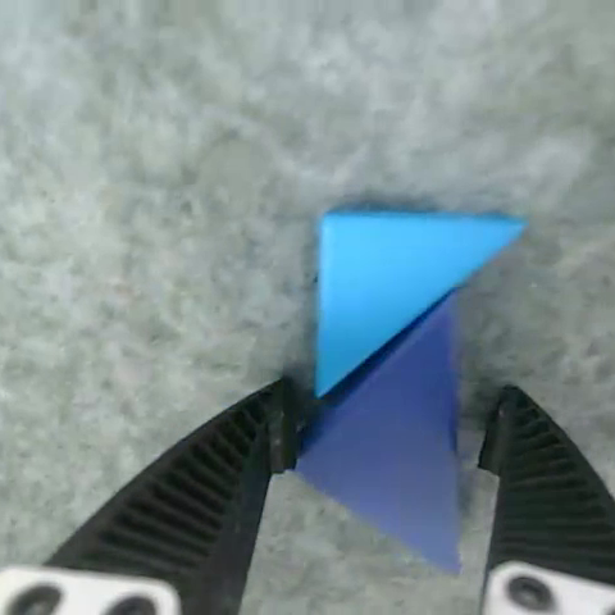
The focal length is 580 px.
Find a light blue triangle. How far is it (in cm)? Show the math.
Pixel: (388, 276)
Endpoints: (341, 212), (422, 311)
Size in the image = sqrt((422 - 341)^2 + (311 - 212)^2) = 128 px
True size ≈ 2.3 cm
Distance = focal length * true size / size in the image = 580 * 2.3 / 128 = 10.4 cm
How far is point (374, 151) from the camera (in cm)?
10.1
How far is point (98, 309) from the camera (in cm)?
11.1
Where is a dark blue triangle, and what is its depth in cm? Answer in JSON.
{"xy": [395, 450], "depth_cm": 11.6}
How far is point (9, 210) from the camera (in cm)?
10.4
